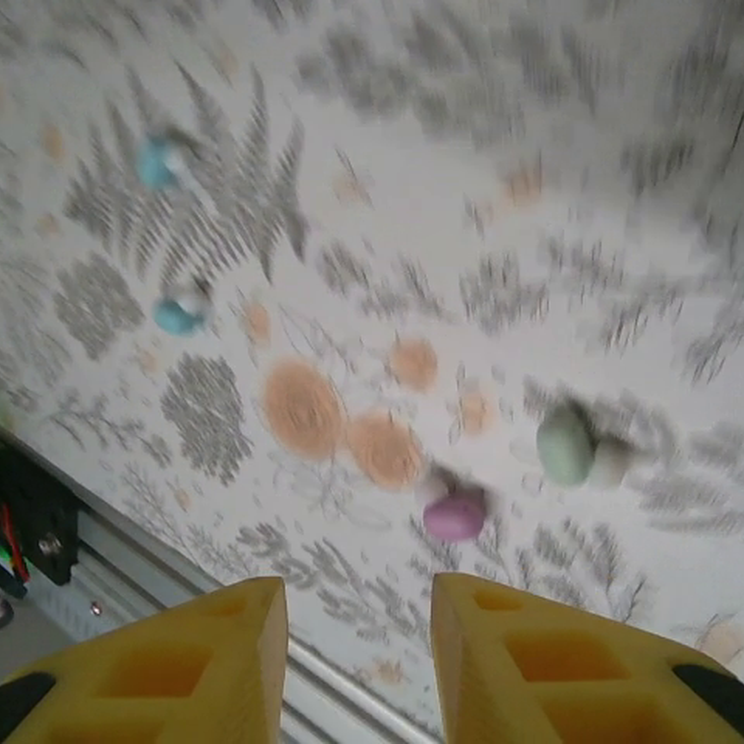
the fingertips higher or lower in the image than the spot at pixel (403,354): lower
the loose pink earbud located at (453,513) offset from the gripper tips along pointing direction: 0.097 meters
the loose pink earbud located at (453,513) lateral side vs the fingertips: right
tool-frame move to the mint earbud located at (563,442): 0.064 meters to the right, then 0.026 meters down, then 0.089 meters forward
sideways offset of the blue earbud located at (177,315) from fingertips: 0.075 meters to the left
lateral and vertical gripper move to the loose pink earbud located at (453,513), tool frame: 0.034 meters to the right, then 0.059 meters down
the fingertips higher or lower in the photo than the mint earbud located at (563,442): lower
